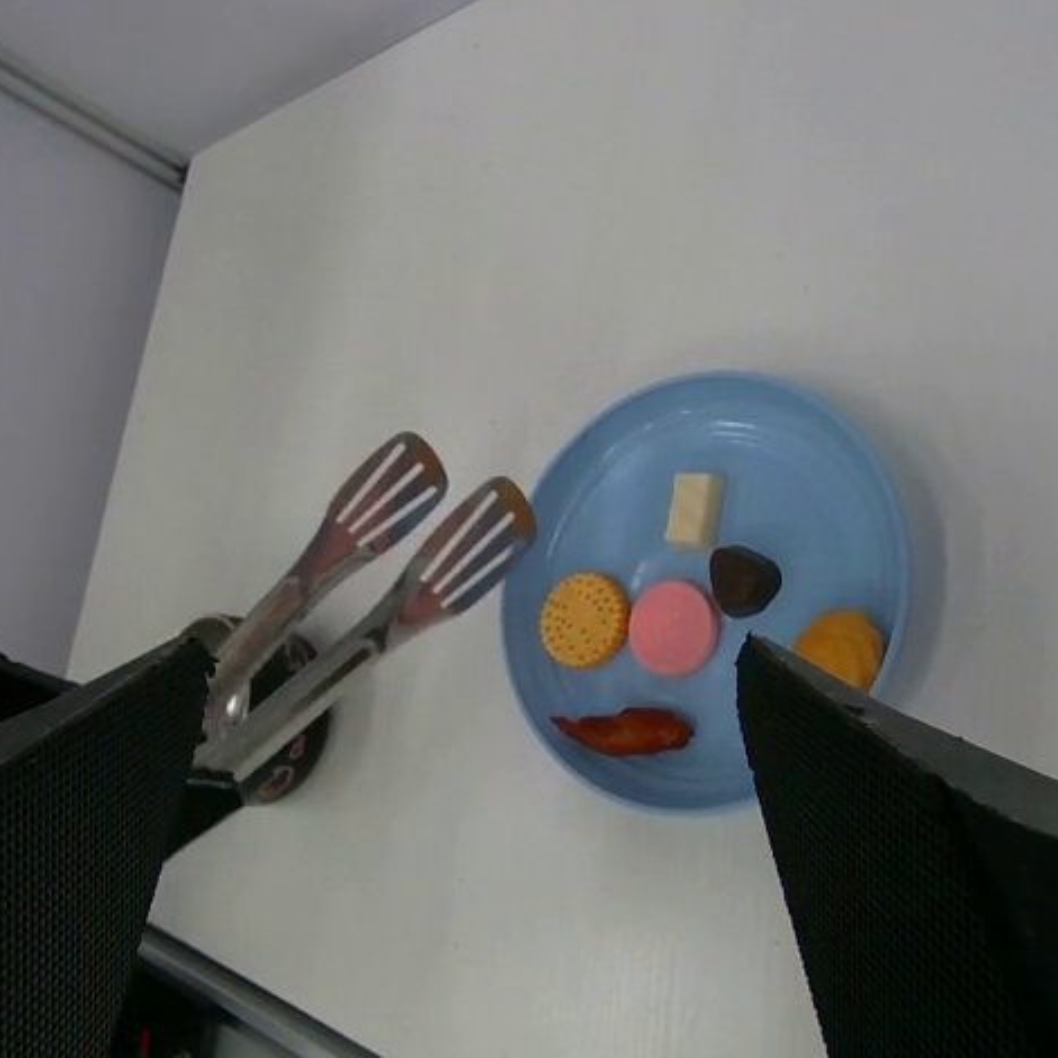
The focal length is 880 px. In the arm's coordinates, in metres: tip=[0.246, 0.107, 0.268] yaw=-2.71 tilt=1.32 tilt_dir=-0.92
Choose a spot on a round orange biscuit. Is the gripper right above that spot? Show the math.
Round orange biscuit: at (585, 614)
Going straight down, the gripper lands at: (912, 767)
Error right in the picture ≈ -0.135 m
Error up in the picture ≈ 0.081 m
Picture right, in the arm's axes = (cos(yaw), sin(yaw)) = (cos(-2.71), sin(-2.71)) = (-0.908, -0.418)
Picture up, in the arm's axes = (-sin(yaw), cos(yaw)) = (0.418, -0.908)
Move = error right * picture right + error up * picture up = -0.135 * (-0.908, -0.418) + 0.081 * (0.418, -0.908) = (0.156, -0.017) m
Target = tip + move = (0.246, 0.107) + (0.156, -0.017) = (0.402, 0.090) m
Distance to move = sqrt(0.156^2 + (-0.017)^2) = 0.157 m
Lined up (within 0.02 m)? 0.157 >= 0.02, so no
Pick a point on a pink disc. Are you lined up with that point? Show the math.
Pink disc: at (675, 625)
Going straight down, the gripper lands at: (912, 767)
Error right in the picture ≈ -0.089 m
Error up in the picture ≈ 0.069 m
Picture right, in the arm's axes = (cos(yaw), sin(yaw)) = (cos(-2.71), sin(-2.71)) = (-0.908, -0.418)
Picture up, in the arm's axes = (-sin(yaw), cos(yaw)) = (0.418, -0.908)
Move = error right * picture right + error up * picture up = -0.089 * (-0.908, -0.418) + 0.069 * (0.418, -0.908) = (0.110, -0.025) m
Target = tip + move = (0.246, 0.107) + (0.110, -0.025) = (0.356, 0.082) m
Distance to move = sqrt(0.110^2 + (-0.025)^2) = 0.113 m
Lined up (within 0.02 m)? 0.113 >= 0.02, so no
